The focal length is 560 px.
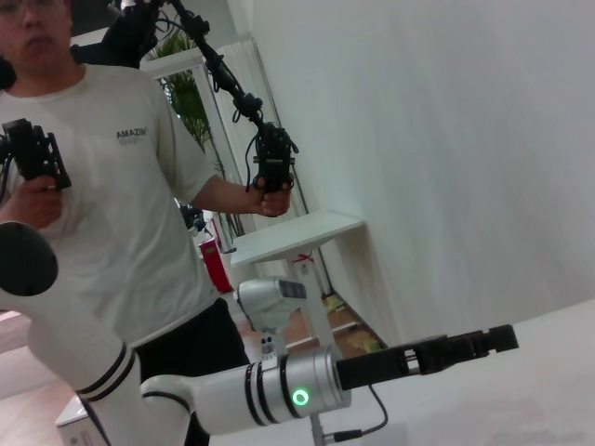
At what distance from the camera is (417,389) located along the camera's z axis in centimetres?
69.5

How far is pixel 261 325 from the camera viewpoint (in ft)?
1.573

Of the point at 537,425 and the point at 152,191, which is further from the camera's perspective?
the point at 152,191

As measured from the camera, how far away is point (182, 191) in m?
1.166

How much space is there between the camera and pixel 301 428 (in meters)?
0.671

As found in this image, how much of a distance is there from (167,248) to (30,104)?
0.340m

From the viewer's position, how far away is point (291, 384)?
0.457 metres

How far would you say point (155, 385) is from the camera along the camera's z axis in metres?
0.506

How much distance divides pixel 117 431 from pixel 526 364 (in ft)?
1.558

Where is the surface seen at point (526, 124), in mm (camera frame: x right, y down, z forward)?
(341, -153, 870)

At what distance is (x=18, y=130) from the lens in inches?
31.55

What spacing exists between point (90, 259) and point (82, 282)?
0.137ft

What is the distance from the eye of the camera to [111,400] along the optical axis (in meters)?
0.469

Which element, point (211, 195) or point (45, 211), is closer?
point (45, 211)

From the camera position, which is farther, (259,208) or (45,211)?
(259,208)

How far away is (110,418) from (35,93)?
28.18 inches

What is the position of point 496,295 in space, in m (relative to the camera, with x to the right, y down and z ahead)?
(0.396, 0.144, 1.161)
